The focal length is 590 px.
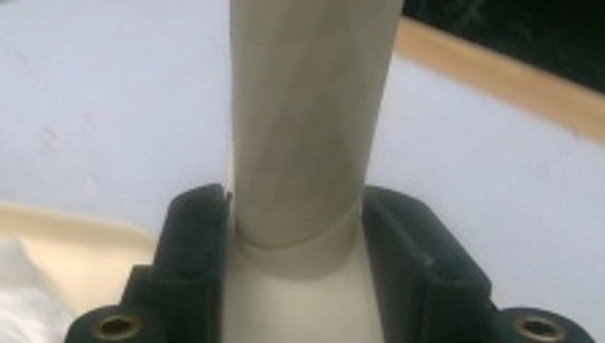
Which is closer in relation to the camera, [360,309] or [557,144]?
[360,309]

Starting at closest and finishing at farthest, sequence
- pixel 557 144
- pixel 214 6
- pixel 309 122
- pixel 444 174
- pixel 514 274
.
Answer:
pixel 309 122
pixel 514 274
pixel 444 174
pixel 557 144
pixel 214 6

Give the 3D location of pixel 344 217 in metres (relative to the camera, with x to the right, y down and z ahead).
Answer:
(0.007, 0.008, 0.099)

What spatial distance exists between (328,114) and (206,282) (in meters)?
0.029

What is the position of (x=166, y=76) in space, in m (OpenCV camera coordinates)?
(-0.088, -0.060, 0.374)

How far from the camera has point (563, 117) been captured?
16.27 inches

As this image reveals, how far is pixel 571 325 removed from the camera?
0.075 m

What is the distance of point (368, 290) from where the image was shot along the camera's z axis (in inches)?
3.76

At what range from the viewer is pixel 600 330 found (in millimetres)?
247

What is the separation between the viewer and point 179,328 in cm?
7.6

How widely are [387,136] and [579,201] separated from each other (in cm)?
10.4

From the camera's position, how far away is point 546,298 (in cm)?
25.8

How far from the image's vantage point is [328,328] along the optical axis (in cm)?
8.9

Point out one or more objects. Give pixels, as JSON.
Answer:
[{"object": "pale brush", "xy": [322, 68]}]

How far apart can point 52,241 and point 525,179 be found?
9.53 inches

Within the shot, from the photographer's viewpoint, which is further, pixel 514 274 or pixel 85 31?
pixel 85 31

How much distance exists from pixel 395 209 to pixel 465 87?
0.319m

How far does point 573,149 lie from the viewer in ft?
1.160
